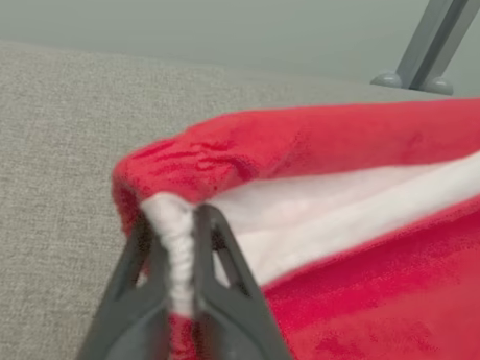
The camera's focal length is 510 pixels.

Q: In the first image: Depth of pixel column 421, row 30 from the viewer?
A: About 62.3 cm.
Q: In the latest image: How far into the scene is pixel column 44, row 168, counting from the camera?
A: About 20.7 cm.
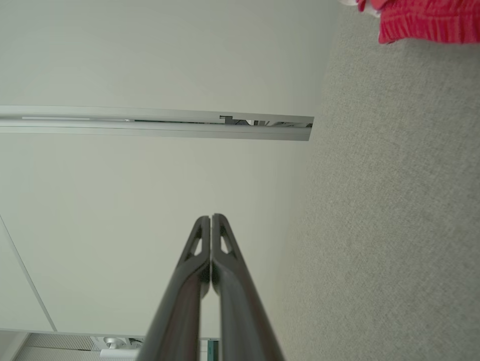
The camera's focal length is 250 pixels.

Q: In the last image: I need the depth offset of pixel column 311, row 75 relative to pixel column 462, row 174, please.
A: About 51.5 cm.
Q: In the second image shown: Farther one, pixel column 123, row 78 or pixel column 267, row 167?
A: Pixel column 267, row 167.
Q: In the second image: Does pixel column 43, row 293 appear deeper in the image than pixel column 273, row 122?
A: Yes.
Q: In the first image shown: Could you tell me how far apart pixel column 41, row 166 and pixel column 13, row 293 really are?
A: About 6.6 cm.
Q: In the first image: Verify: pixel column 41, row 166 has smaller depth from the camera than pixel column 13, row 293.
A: No.
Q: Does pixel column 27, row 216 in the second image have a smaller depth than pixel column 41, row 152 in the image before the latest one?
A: No.
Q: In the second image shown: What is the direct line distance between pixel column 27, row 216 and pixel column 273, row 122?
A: About 85.2 cm.
